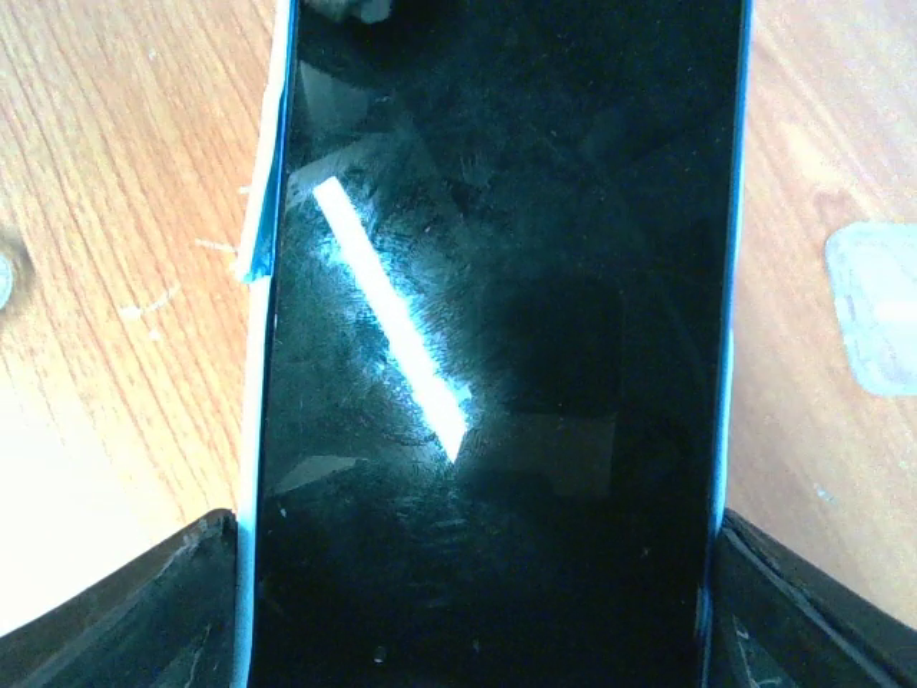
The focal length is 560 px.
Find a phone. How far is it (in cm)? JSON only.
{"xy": [492, 469], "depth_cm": 8.5}
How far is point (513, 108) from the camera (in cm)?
8.5
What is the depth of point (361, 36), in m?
0.086
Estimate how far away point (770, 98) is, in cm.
26.4
